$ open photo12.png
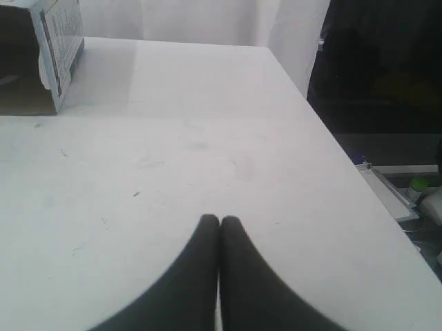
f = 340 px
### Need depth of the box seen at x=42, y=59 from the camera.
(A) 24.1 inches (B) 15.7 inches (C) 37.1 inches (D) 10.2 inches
(B)

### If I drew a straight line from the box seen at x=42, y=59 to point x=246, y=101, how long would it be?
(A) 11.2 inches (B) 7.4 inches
(A)

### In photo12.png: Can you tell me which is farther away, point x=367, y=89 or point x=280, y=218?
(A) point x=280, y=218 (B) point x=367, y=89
(B)

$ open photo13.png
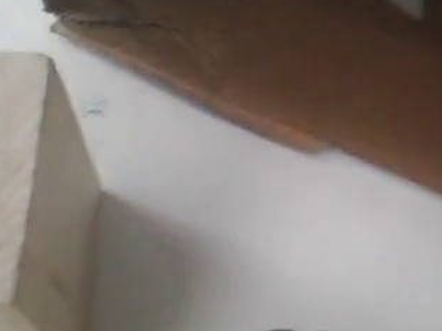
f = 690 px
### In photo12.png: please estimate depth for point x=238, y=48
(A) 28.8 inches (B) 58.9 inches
(A)

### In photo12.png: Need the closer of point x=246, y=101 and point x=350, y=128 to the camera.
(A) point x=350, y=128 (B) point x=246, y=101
(B)

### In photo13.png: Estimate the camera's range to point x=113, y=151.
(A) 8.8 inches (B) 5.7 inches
(A)

